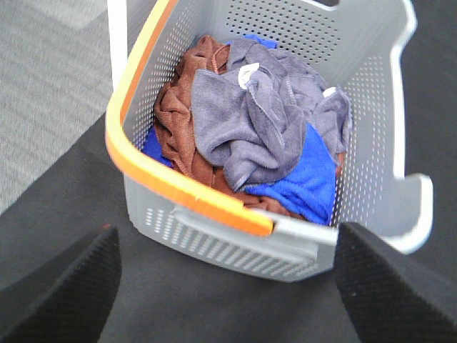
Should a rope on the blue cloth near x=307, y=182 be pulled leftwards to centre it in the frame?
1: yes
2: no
1
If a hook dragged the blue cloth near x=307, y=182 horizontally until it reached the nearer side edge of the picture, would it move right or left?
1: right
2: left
1
